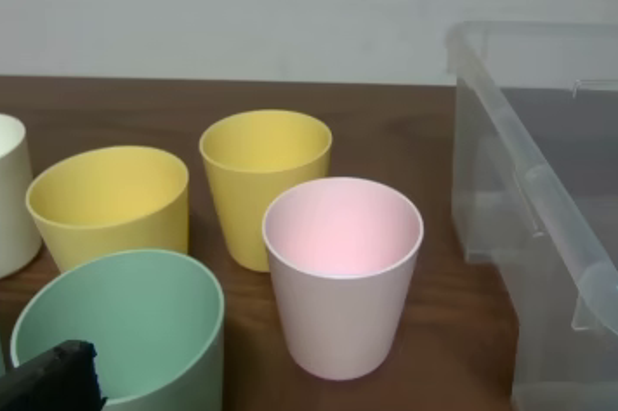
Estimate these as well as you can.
### From the camera's view, would pushing the pink cup at <342, 221> on its left side make it slide toward the mint cup at <138, 304>?
no

### If you flipped this picture across its vertical axis, on which side of the mint cup at <138, 304> would the pink cup at <342, 221> be: left or right?
left

